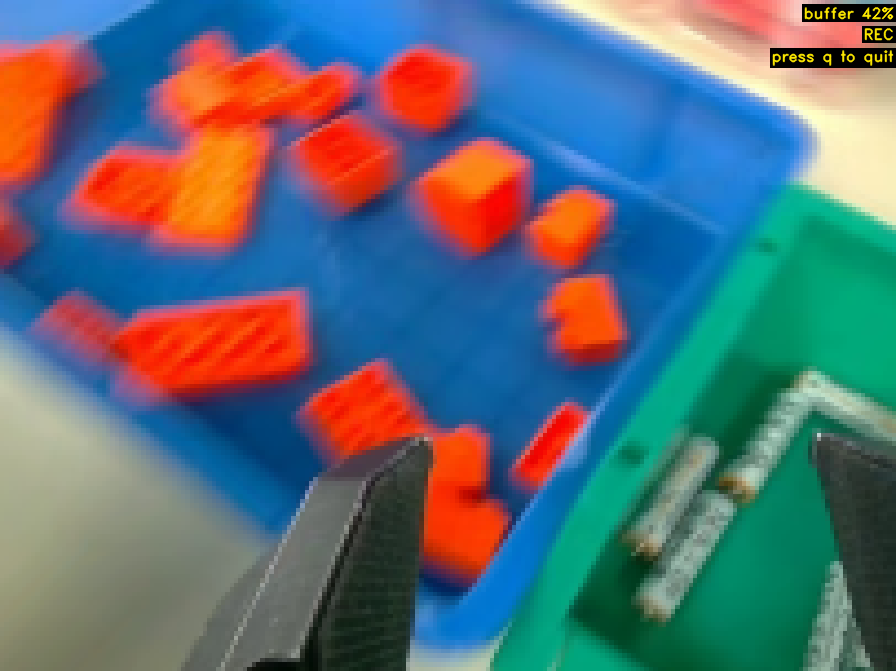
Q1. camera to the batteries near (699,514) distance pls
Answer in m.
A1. approximately 0.232 m

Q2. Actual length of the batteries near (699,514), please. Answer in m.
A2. approximately 0.050 m

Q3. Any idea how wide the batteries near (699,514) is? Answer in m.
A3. approximately 0.014 m

